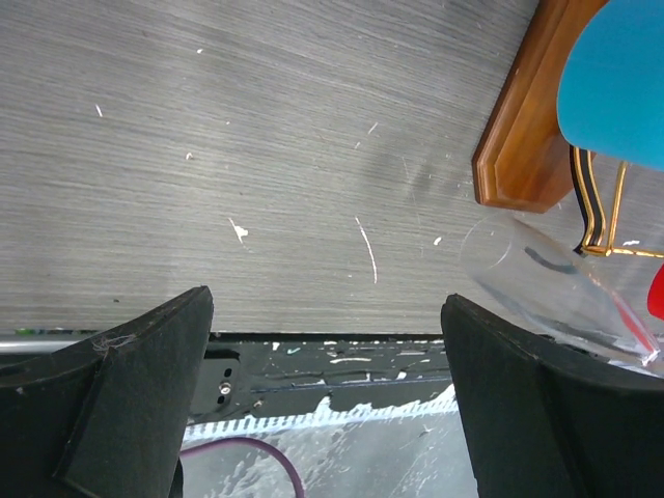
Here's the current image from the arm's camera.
What's the distance from my viewpoint to pixel [190, 384], in cm? Format: JSON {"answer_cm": 12.9}
Depth of pixel [459, 218] from the viewer, in cm? Format: JSON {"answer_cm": 38.7}
depth of pixel [289, 238]
Use cm. Format: JSON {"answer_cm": 33.1}
Please report the distance between the lens and pixel [55, 241]. Use cm. Format: JSON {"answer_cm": 26.7}
Estimate depth: pixel [83, 370]. Use cm. Format: JSON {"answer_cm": 7.3}
How far away does pixel [103, 36] sit from the point where this was shot, in cm? Format: JSON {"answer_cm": 22.2}
From this vantage point, how far off is pixel [660, 221], in cm? Format: JSON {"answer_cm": 51.5}
how far away is pixel [103, 36] from pixel [660, 221]
Use cm. Format: JSON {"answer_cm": 62.6}
